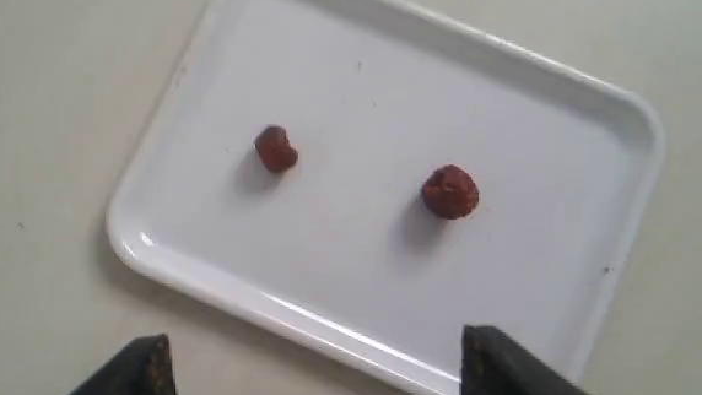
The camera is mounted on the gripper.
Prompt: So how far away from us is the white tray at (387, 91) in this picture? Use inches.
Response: 13.1 in or so.

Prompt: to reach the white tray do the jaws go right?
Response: yes

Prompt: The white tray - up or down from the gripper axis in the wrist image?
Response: The gripper should go up.

